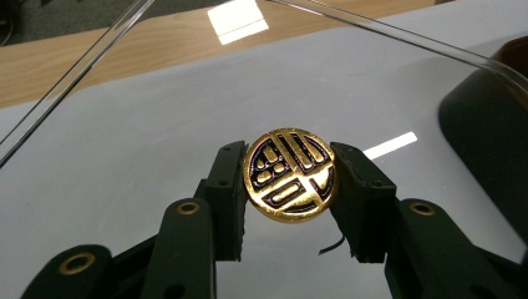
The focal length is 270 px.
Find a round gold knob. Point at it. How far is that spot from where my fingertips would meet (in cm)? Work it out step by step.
Where the fingertips would meet: pixel (287, 167), depth ≈ 11.4 cm
Round gold knob: pixel (290, 173), depth ≈ 9.0 cm
Forward = object depth - fingertip depth = 9.0 - 11.4 = -2.4 cm
Right of the fingertips ≈ -0.1 cm
Down from the fingertips ≈ 0.1 cm
Distance = sqrt(forward^2 + right^2 + down^2) = sqrt((-2.4)^2 + (-0.1)^2 + 0.1^2) = 2.4 cm
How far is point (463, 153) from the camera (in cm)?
22.0
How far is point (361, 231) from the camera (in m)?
0.077
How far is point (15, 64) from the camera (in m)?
0.248
